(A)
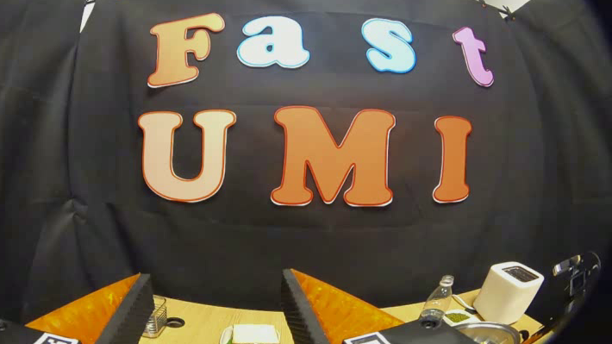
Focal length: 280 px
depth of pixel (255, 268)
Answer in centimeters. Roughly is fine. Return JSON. {"value_cm": 77}
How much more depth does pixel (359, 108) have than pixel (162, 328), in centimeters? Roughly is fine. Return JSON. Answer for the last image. {"value_cm": 24}
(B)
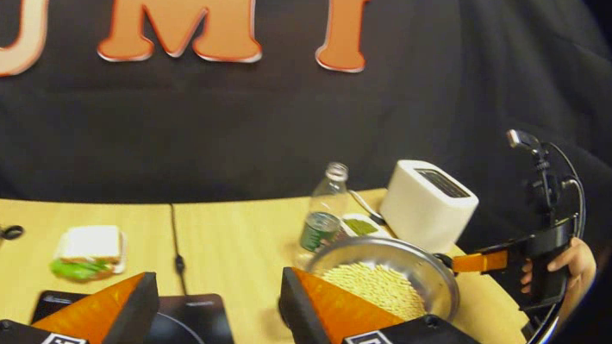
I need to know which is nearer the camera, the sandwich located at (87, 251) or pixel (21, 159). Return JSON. {"value": "sandwich located at (87, 251)"}
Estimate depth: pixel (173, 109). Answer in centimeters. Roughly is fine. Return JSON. {"value_cm": 53}
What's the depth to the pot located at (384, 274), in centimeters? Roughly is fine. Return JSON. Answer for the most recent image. {"value_cm": 40}
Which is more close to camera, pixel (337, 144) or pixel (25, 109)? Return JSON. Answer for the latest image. {"value": "pixel (25, 109)"}
